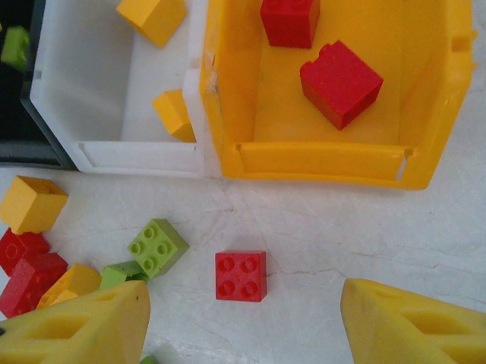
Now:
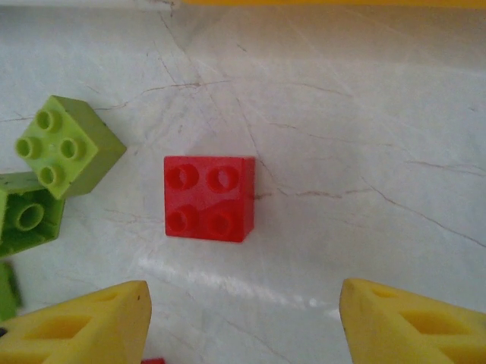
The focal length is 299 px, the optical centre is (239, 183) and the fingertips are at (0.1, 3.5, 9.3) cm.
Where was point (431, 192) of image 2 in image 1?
[365, 270]
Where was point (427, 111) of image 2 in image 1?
[357, 225]
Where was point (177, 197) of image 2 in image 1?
[222, 276]
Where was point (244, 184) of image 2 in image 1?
[260, 267]
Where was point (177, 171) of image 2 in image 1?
[222, 261]
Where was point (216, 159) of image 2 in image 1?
[245, 254]
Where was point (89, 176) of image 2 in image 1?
[169, 264]
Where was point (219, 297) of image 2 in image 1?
[246, 342]
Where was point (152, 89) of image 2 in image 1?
[205, 212]
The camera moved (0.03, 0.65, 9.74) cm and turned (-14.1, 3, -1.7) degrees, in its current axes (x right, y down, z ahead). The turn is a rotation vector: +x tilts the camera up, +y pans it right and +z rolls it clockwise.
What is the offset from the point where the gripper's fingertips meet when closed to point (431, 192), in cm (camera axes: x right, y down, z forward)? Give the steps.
Same point in image 1: (365, 270)
Lens distortion: small
Corrected for the turn = (365, 270) rotated by (14.1, -3, 1.7) degrees = (341, 196)
Parallax in x = 341 - 431 = -90 px
Pixels from centre = 341 - 239 = 102 px
Depth = (focal length · move right - pixels from centre · move ahead) / parallax = (299 · 0.03 - 102 · 9.74) / (-90) = (8.97 - 993.48) / (-90) = -984.51 / (-90) = 10.9 cm
Right of the camera = (x - centre x) · depth / focal length = (431 - 239) · 10.9 / 299 = 7.0 cm
Down from the camera = (y - centre y) · depth / focal length = (192 - 183) · 10.9 / 299 = 0.3 cm
From the fingertips = (right, down, depth) - fingertips = (7.0, 0.3, 10.9) - (0.1, 3.5, 9.3) = (6.9, -3.2, 1.6) cm
Between the fingers? no
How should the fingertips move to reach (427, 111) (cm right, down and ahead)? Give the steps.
Same point in image 1: (357, 225)
Lens distortion: small
Corrected for the turn = (357, 225) rotated by (14.1, -3, 1.7) degrees = (338, 154)
Parallax in x = 338 - 427 = -89 px
Pixels from centre = 338 - 239 = 99 px
Depth = (focal length · move right - pixels from centre · move ahead) / parallax = (299 · 0.03 - 99 · 9.74) / (-89) = (8.97 - 964.26) / (-89) = -955.29 / (-89) = 10.7 cm
Right of the camera = (x - centre x) · depth / focal length = (427 - 239) · 10.7 / 299 = 6.7 cm
Down from the camera = (y - centre y) · depth / focal length = (111 - 183) · 10.7 / 299 = -2.6 cm
From the fingertips = (right, down, depth) - fingertips = (6.7, -2.6, 10.7) - (0.1, 3.5, 9.3) = (6.6, -6.1, 1.4) cm
Between the fingers? no
